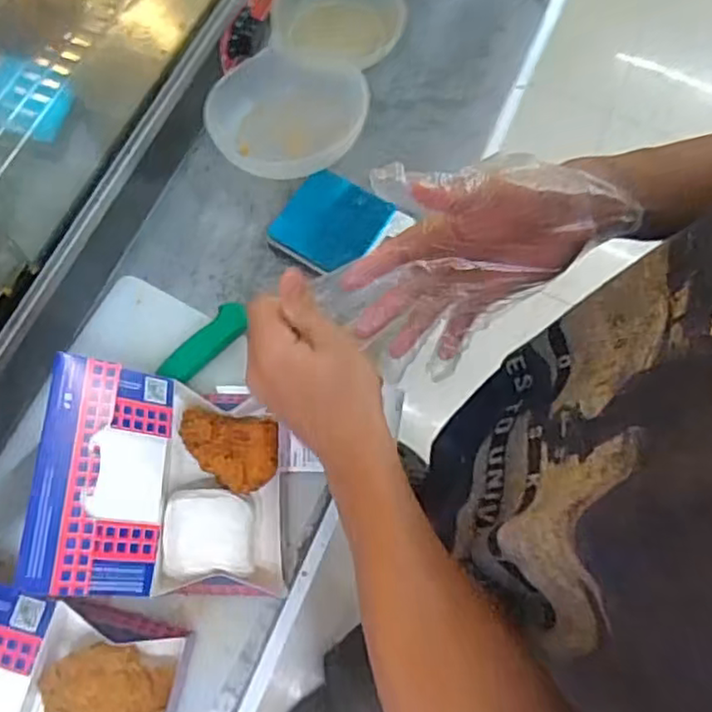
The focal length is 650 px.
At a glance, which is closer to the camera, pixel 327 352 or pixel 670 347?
pixel 670 347

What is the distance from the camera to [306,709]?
4.327 feet

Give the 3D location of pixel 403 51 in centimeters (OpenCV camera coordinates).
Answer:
(5.5, -37.1, 75.9)

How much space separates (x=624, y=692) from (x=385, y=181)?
0.284 meters

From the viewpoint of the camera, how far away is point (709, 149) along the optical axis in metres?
0.467

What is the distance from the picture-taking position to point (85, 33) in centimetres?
57.7

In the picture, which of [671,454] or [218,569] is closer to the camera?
[671,454]

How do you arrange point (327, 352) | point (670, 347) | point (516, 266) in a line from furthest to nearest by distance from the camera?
point (516, 266) > point (327, 352) > point (670, 347)

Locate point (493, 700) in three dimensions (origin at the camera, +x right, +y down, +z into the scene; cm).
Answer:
(6.5, 17.1, 36.3)

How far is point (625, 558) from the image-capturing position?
11.64 inches

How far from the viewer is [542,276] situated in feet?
1.579

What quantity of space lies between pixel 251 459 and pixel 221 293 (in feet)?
0.634

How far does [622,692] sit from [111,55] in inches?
25.58

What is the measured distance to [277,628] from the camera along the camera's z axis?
0.580 meters

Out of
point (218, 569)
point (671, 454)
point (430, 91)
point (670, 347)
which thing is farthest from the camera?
point (430, 91)

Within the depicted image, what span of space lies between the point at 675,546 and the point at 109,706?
1.401 ft

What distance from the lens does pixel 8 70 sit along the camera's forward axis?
528mm

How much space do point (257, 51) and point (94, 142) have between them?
8.39 inches

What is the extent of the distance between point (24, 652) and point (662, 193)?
1.858ft

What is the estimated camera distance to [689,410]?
0.988ft

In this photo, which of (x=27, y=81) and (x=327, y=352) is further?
(x=27, y=81)

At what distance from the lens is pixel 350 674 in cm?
132.0

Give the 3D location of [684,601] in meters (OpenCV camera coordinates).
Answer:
(0.111, 0.082, 0.254)
